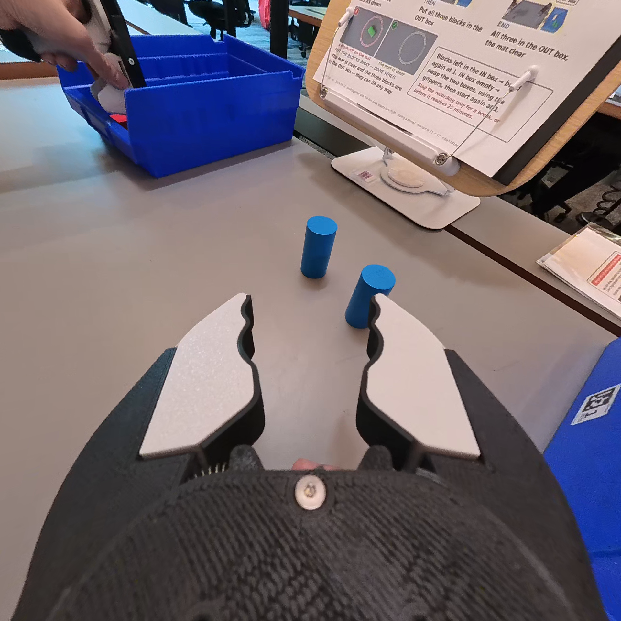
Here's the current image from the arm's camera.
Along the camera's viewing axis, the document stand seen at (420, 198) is 41.8 cm out.
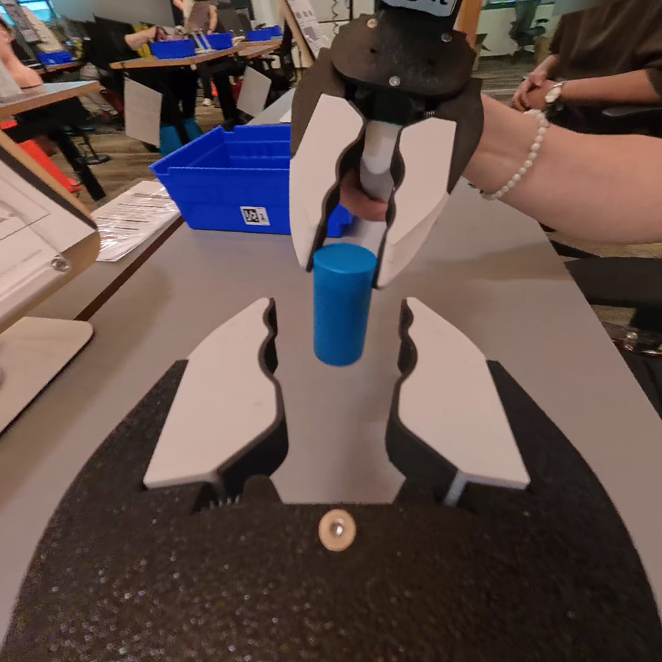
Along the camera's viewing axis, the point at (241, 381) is 8.4 cm out.
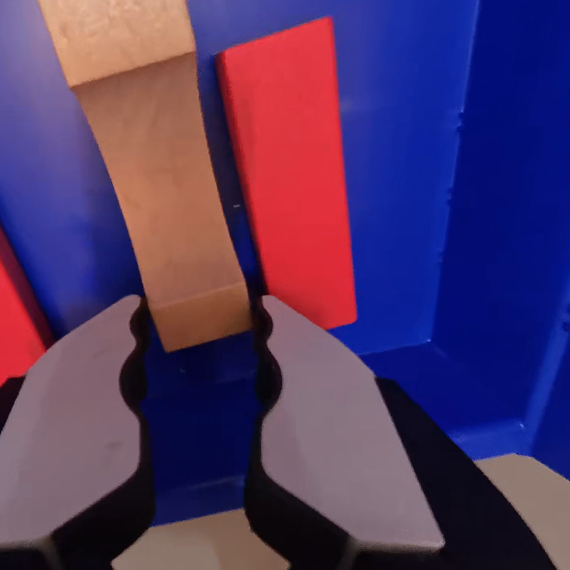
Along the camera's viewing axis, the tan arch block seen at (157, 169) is 11.3 cm out.
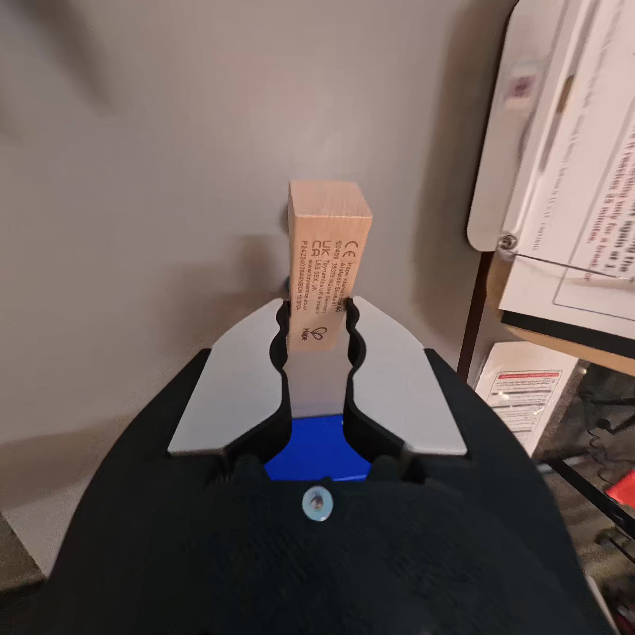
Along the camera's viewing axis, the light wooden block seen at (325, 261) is 11.4 cm out.
